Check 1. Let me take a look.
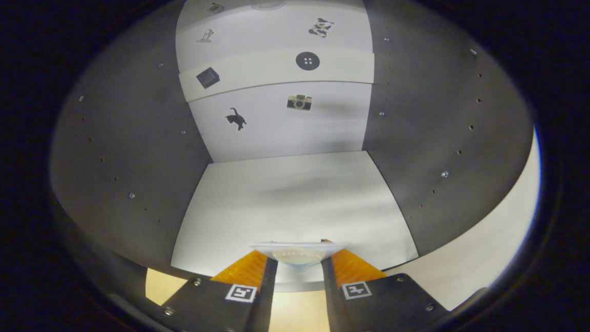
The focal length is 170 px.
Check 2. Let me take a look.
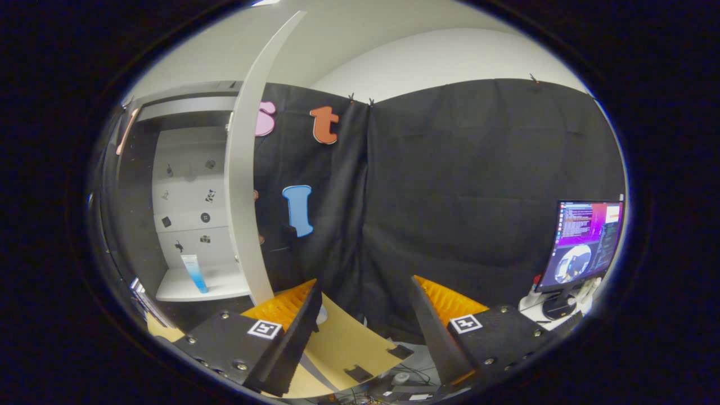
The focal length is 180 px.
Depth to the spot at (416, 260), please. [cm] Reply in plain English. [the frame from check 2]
Close to 78.1 cm.
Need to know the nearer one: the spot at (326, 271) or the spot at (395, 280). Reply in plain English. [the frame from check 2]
Closer: the spot at (395, 280)
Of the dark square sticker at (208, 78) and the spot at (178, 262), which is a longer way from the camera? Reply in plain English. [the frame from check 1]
The dark square sticker at (208, 78) is farther.
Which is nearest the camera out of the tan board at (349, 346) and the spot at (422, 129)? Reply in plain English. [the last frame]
Closer: the tan board at (349, 346)
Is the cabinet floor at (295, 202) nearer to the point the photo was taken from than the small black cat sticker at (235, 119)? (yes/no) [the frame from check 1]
Yes.
